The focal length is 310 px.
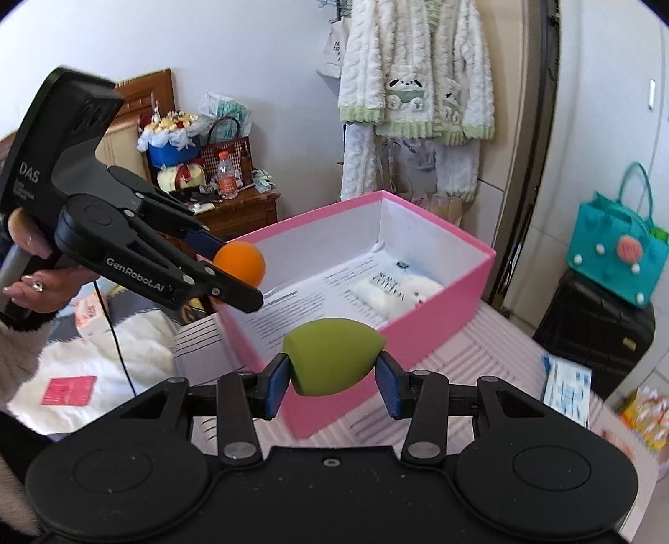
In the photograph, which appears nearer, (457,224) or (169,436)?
(169,436)

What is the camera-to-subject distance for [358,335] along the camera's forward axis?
5.67 inches

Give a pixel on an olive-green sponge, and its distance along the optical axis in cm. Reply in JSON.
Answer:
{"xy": [330, 356], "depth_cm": 13.9}

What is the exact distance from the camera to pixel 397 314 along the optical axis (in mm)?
381

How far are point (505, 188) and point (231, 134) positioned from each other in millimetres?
1129

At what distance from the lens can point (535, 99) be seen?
2.674 ft

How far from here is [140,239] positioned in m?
0.144

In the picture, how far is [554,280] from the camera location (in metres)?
0.909

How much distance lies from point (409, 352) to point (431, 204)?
3.092 feet

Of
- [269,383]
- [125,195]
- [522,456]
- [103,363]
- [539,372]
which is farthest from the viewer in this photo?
[103,363]

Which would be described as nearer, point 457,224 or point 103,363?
point 103,363

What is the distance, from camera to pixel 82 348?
0.628 m

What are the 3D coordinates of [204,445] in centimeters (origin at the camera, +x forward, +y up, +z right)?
(27.2, -15.7, -12.9)

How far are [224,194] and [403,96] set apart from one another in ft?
2.305

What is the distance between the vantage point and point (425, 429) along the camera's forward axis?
0.210ft

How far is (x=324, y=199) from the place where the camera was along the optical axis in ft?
5.429

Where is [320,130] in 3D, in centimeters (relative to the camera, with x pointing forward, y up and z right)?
(140.5, 79.6, -4.9)

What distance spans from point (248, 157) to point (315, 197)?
1.928 feet
